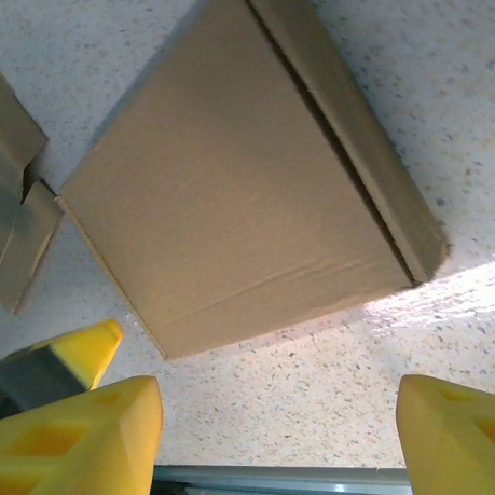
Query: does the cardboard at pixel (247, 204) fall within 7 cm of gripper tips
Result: no
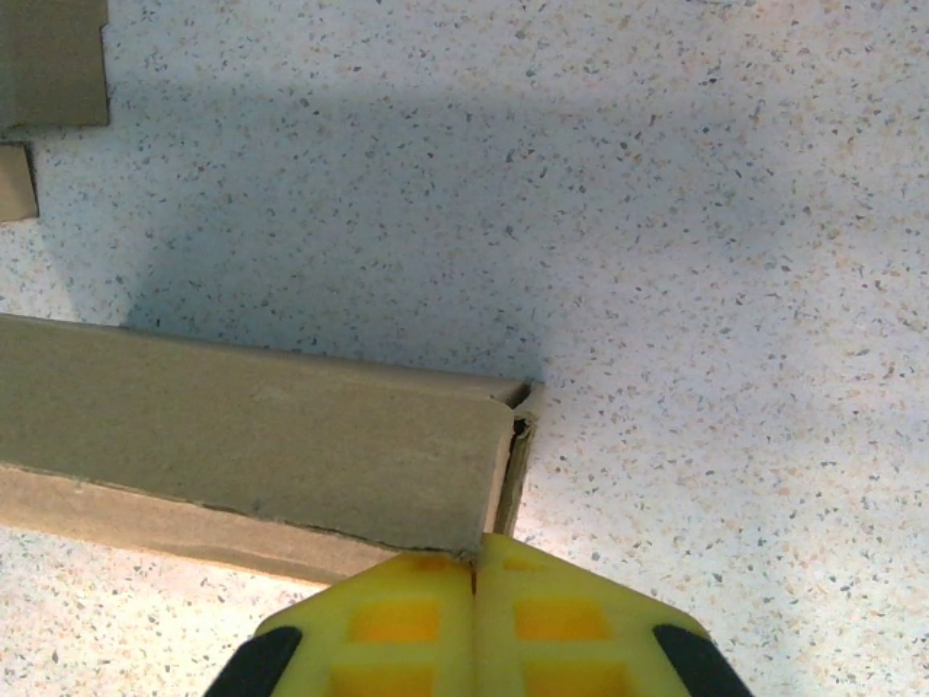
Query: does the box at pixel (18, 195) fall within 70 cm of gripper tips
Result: yes
